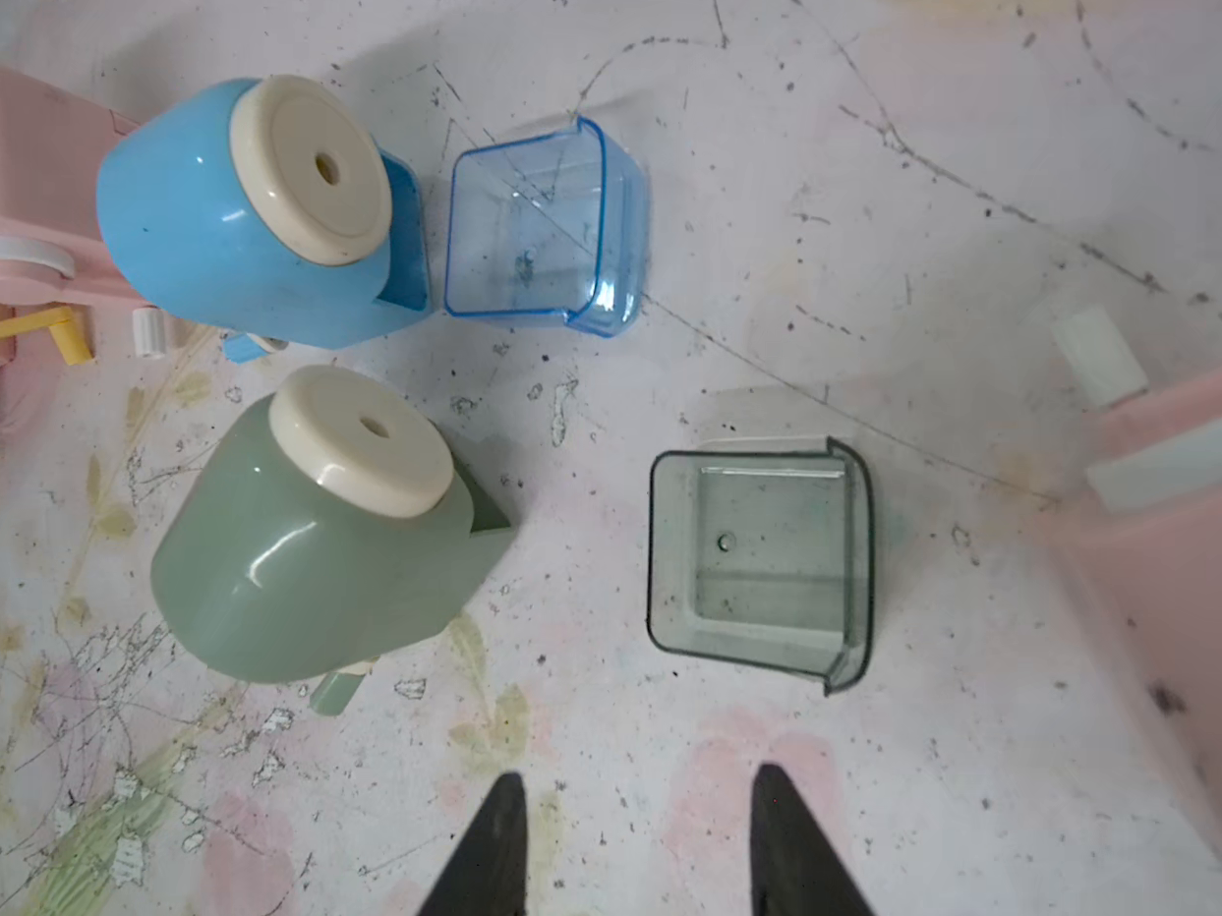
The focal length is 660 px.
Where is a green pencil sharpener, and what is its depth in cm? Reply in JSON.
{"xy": [311, 538], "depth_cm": 15.8}
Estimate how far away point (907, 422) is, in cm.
17.8
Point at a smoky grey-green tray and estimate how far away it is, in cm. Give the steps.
Pixel: (758, 559)
Opposite edges: (648, 560), (874, 566)
Size in pixels = √((874 - 648)² + (566 - 560)²) = 226 px
Physical size ≈ 6.6 cm
Depth = focal length × physical size / size in pixels = 660 × 6.6 / 226 = 19.3 cm
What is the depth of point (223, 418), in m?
0.29
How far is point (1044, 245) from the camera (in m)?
0.17
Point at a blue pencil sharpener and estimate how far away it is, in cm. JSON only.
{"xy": [249, 224], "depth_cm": 17.7}
